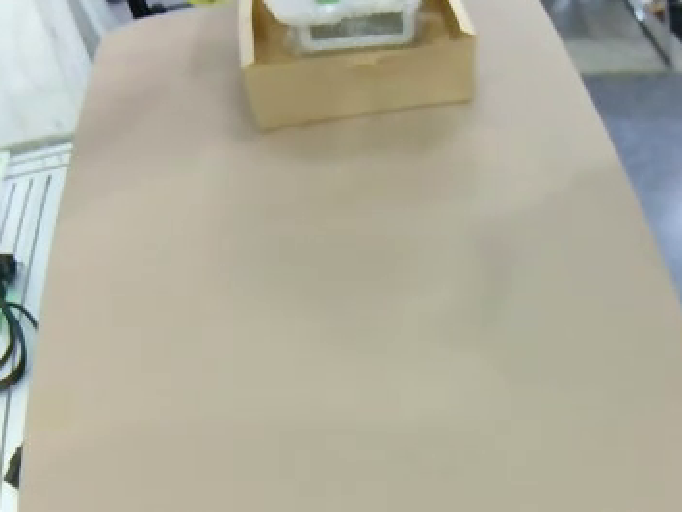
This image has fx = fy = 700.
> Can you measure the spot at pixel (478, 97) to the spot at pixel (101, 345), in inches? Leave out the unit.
18.8
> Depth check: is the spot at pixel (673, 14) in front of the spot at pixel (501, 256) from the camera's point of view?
No
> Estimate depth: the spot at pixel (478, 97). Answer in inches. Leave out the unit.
30.3
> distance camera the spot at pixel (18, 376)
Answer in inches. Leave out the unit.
29.8
